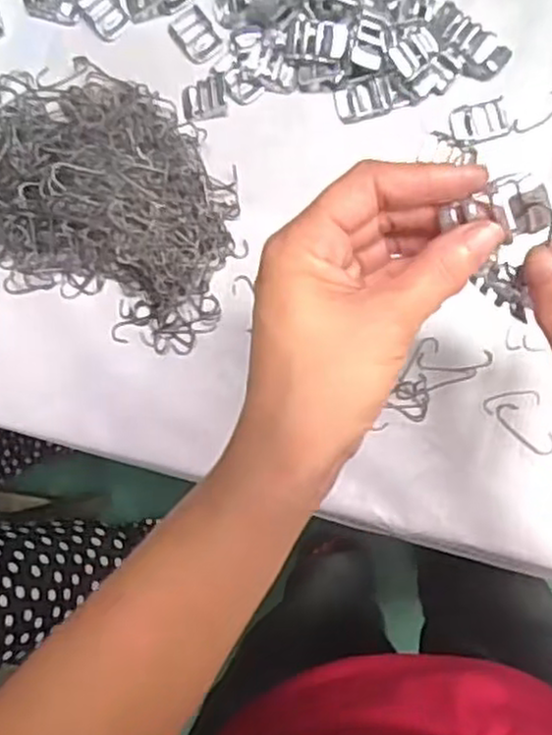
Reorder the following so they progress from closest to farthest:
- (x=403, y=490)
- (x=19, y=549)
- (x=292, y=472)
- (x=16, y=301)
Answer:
(x=292, y=472) → (x=403, y=490) → (x=16, y=301) → (x=19, y=549)

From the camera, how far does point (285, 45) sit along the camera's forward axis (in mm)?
508

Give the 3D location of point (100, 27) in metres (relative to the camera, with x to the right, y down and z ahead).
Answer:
(-0.126, -0.246, 0.544)

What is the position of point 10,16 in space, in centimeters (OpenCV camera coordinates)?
(-19.5, -25.9, 55.8)

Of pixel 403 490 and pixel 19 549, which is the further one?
pixel 19 549

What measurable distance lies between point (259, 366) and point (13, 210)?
330 mm

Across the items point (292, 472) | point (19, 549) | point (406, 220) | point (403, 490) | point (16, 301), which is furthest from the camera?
point (19, 549)

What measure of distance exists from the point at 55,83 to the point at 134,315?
0.184 meters

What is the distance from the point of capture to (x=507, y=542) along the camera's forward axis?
0.466 meters

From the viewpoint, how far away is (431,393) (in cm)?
48.3

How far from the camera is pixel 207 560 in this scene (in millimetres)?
245

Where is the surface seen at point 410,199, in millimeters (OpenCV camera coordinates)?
(47, -59, 256)

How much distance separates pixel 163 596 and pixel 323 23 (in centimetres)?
39.8

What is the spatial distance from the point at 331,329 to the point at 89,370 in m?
0.317

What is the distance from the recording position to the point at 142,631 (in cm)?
25.4

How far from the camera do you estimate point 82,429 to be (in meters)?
0.518

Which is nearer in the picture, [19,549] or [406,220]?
[406,220]

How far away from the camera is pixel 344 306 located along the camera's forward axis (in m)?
0.244

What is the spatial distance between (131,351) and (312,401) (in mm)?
301

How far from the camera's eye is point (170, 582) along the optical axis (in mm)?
252

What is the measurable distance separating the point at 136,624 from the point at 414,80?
1.280 ft

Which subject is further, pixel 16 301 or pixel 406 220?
pixel 16 301

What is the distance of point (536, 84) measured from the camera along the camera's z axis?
1.617ft
